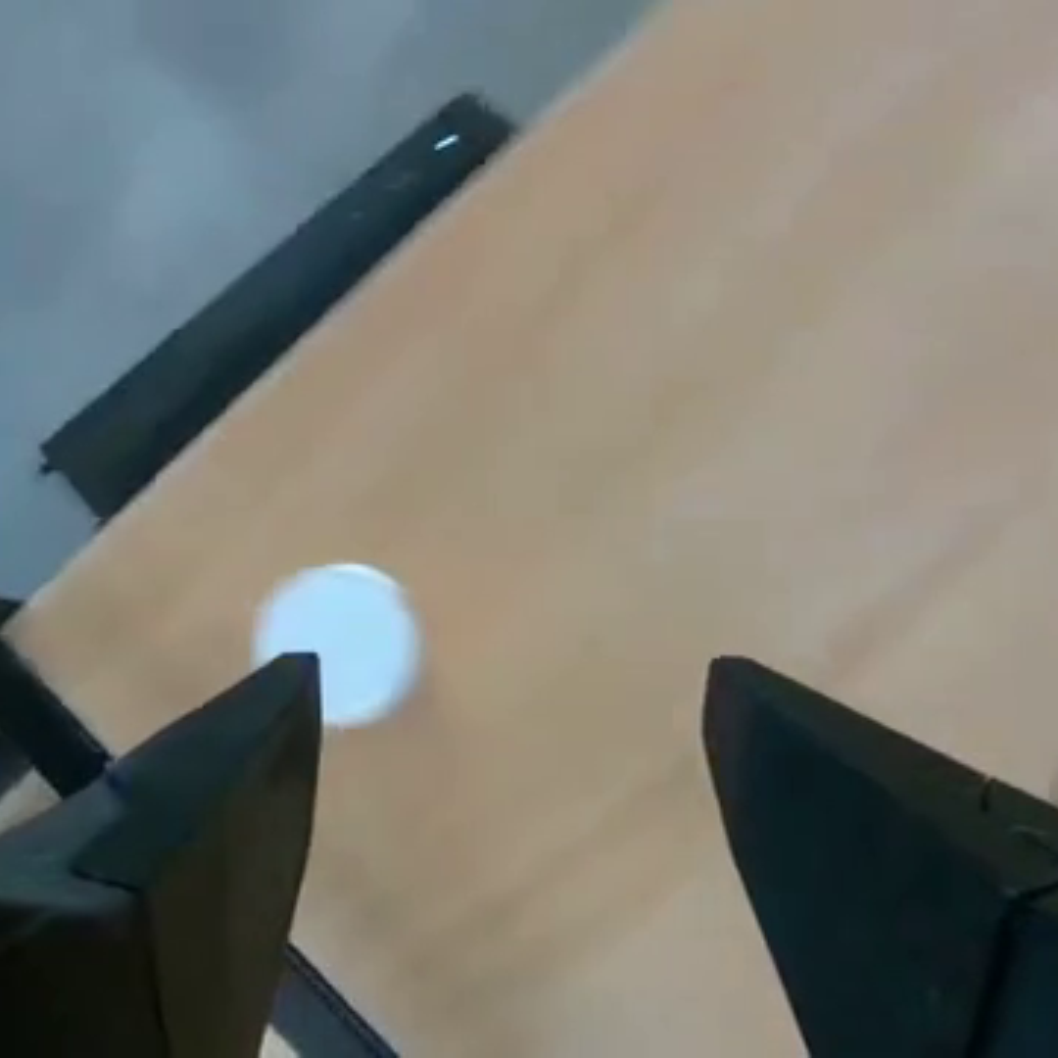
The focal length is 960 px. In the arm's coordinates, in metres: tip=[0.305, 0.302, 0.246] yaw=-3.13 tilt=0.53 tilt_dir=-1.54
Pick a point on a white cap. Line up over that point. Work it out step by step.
White cap: pixel (336, 612)
Where the gripper would land: (497, 709)
Offset right in the image ≈ -0.037 m
Offset up in the image ≈ 0.021 m
Image right, in the arm's axes = (cos(yaw), sin(yaw)) = (cos(-3.13), sin(-3.13)) = (-1.000, -0.012)
Image up, in the arm's axes = (-sin(yaw), cos(yaw)) = (0.012, -1.000)
Move = offset right * image right + offset up * image up = -0.037 * (-1.000, -0.012) + 0.021 * (0.012, -1.000) = (0.037, -0.021) m
Goal = tip + move = (0.305, 0.302) + (0.037, -0.021) = (0.342, 0.281) m
Length of the move = sqrt(0.037^2 + (-0.021)^2) = 0.043 m
Lined up before moving (within 0.02 m)? 0.043 >= 0.02, so no
